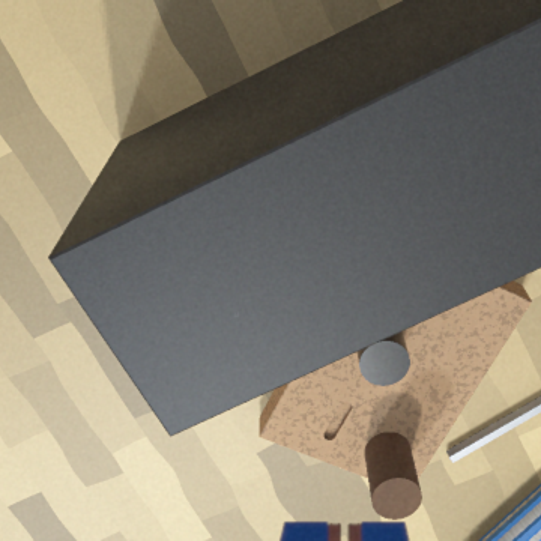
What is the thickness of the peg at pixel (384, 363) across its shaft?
2 centimeters
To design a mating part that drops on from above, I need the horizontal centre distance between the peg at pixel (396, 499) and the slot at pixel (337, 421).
3 centimeters
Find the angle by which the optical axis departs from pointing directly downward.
23°
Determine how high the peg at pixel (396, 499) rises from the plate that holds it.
3 centimeters
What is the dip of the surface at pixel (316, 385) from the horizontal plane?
0°
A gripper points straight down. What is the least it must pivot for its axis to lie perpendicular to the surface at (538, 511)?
52°
